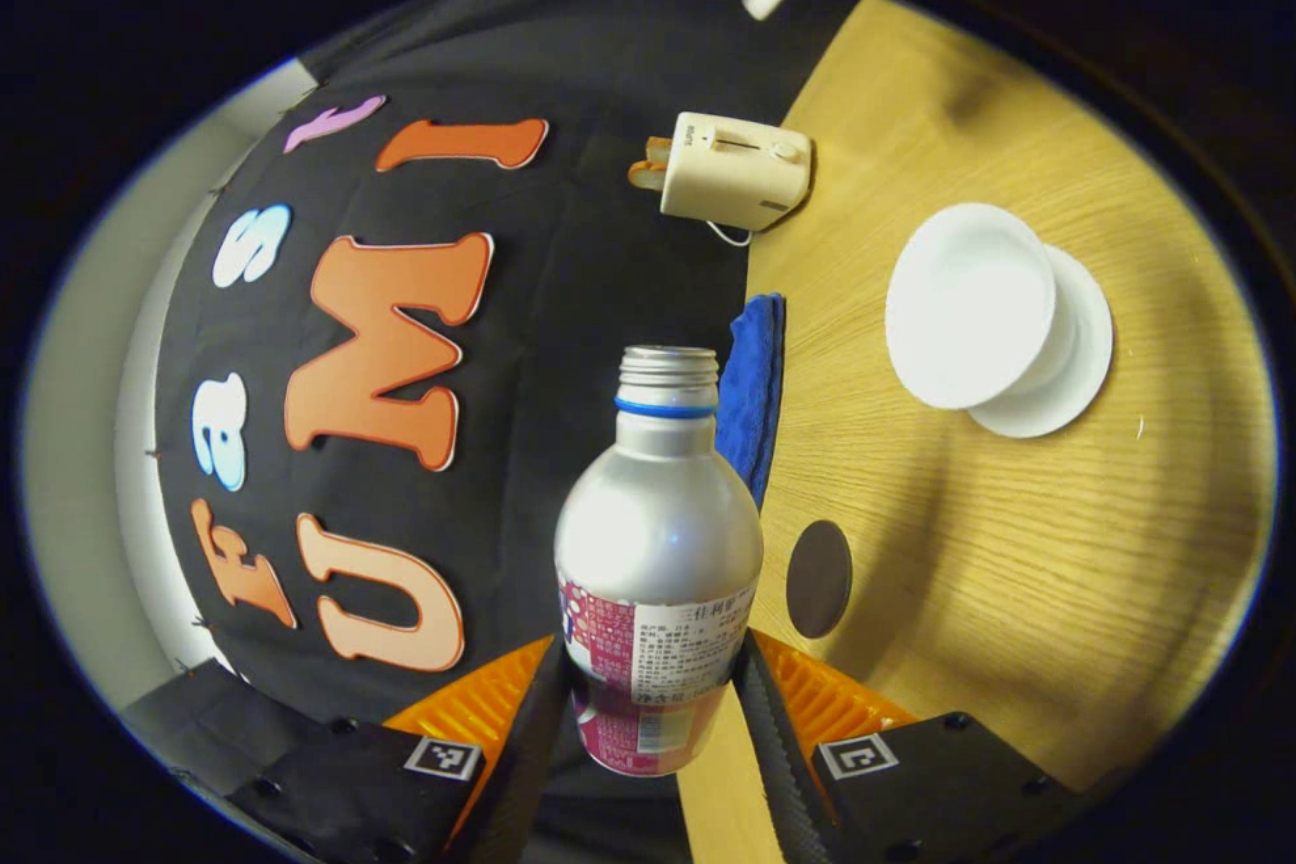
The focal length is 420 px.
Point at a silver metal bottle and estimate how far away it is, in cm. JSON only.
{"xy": [658, 553], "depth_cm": 9.5}
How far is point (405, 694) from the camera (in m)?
0.545
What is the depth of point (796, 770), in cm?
6.2
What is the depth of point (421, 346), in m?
0.489
